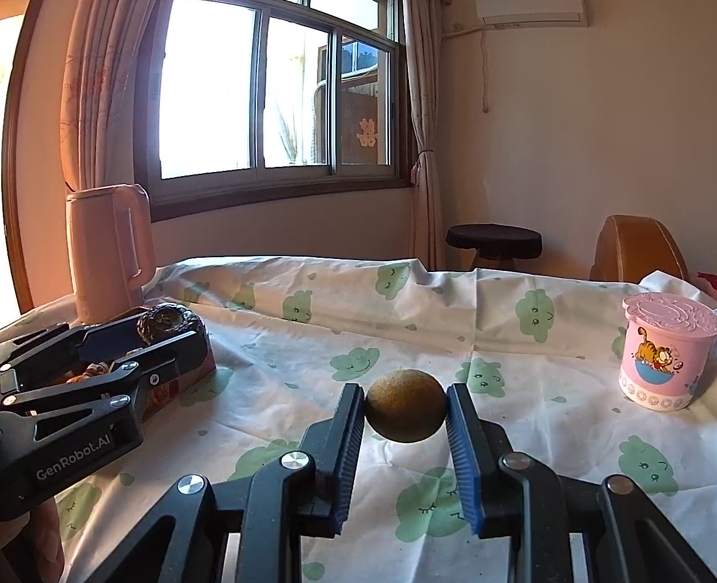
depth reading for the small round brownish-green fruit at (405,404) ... 0.11 m.
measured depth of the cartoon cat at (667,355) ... 0.20 m.
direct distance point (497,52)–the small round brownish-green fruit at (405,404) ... 2.74 m.
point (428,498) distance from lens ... 0.18 m.
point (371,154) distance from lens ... 2.19 m.
